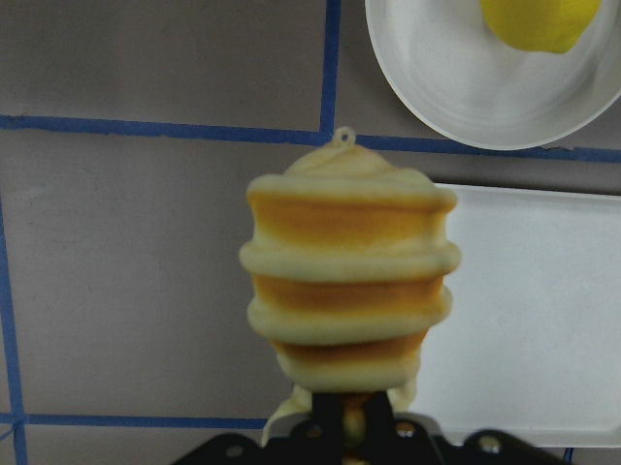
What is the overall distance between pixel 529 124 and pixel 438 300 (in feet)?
0.809

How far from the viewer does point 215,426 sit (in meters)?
0.383

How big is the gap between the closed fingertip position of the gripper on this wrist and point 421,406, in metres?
0.256

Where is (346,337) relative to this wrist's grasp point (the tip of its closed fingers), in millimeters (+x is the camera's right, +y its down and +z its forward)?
(-2, -29, -36)

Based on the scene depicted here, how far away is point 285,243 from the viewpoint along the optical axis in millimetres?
124

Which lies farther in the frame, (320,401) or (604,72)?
(604,72)

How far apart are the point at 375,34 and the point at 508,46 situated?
10.0 centimetres

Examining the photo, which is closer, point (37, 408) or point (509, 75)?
point (509, 75)

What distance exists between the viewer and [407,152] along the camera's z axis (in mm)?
334

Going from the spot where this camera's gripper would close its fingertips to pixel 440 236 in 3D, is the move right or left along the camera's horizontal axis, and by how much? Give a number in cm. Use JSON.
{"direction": "right", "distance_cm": 2.4}

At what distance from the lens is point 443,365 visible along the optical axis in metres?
0.377

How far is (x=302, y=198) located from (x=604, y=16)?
1.017ft

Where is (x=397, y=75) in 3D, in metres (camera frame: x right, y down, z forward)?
(0.057, -0.105, 0.301)

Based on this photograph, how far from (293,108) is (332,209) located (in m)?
0.219

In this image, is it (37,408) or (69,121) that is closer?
(69,121)

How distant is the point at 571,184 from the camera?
1.133 feet

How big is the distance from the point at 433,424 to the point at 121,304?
11.47 inches

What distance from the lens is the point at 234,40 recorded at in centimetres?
30.8

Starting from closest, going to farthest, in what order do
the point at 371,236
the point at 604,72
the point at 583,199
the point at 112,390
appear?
1. the point at 371,236
2. the point at 604,72
3. the point at 583,199
4. the point at 112,390

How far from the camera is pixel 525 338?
1.228 feet

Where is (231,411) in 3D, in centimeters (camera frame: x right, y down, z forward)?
(-6.8, 15.1, 38.0)

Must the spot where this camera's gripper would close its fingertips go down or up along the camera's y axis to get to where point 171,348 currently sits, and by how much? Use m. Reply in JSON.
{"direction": "down", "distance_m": 0.036}

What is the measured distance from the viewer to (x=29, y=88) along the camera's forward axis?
1.014ft

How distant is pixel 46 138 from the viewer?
0.318m

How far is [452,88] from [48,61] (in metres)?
0.279

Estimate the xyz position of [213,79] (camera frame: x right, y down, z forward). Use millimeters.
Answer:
(-69, -106, 314)

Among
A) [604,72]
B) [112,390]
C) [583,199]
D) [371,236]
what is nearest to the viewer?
[371,236]
